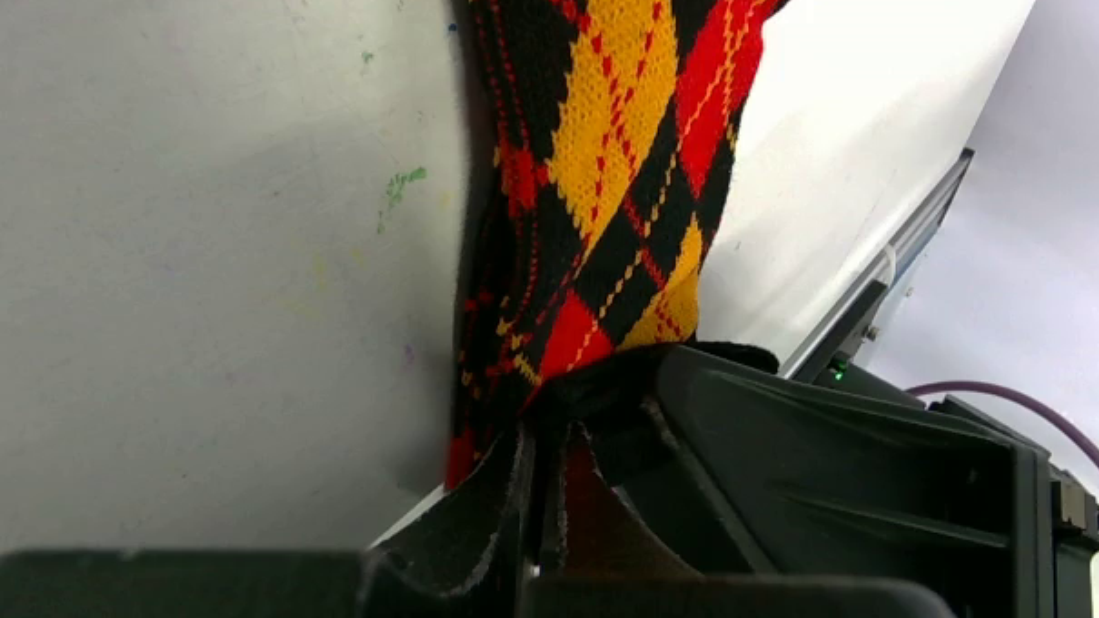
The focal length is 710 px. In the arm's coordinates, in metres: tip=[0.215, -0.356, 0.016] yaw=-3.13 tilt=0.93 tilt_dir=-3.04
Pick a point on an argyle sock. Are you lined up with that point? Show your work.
Argyle sock: at (620, 17)
Spot straight below the gripper: (550, 432)
Offset right in the picture ~ 0.015 m
Offset up in the picture ~ 0.081 m
Picture right, in the arm's axes = (cos(yaw), sin(yaw)) = (cos(-3.13), sin(-3.13)) = (-1.000, -0.012)
Picture up, in the arm's axes = (-sin(yaw), cos(yaw)) = (0.012, -1.000)
Move = offset right * picture right + offset up * picture up = 0.015 * (-1.000, -0.012) + 0.081 * (0.012, -1.000) = (-0.014, -0.081) m
Goal = tip + move = (0.215, -0.356) + (-0.014, -0.081) = (0.201, -0.437) m
Length of the move = sqrt((-0.014)**2 + (-0.081)**2) = 0.082 m
Lined up (within 0.02 m)? 0.082 >= 0.02, so no
